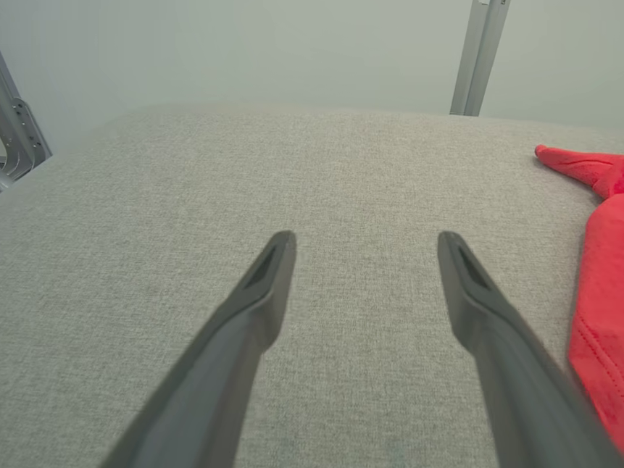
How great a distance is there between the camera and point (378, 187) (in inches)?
11.48

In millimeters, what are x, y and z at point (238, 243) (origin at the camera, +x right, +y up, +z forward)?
(-50, -6, 250)

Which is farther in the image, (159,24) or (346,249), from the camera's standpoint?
(159,24)

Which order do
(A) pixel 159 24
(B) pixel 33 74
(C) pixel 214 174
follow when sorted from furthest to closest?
(B) pixel 33 74 → (A) pixel 159 24 → (C) pixel 214 174

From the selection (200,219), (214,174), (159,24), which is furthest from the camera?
(159,24)

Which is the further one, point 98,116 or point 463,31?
point 98,116

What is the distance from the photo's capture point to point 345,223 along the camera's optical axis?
0.851ft

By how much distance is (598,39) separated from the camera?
0.61m

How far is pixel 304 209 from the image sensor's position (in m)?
0.27

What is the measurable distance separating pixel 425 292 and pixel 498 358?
0.15 metres

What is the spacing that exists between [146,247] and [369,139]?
0.760 ft

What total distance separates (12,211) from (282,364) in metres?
0.26

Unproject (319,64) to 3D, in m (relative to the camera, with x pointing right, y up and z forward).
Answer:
(0.016, 0.348, 0.713)

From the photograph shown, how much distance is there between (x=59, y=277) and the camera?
0.24 meters

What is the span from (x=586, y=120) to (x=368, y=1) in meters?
0.55

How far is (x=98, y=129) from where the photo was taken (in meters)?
0.43

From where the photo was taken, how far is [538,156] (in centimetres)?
31.4

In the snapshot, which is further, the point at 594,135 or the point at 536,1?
the point at 536,1

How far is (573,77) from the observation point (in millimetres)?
661

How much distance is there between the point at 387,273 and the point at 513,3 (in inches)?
26.78

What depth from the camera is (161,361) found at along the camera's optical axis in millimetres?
192

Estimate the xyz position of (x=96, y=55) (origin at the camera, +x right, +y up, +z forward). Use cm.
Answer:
(-44.6, 37.1, 75.8)

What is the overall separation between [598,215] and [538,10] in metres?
0.60
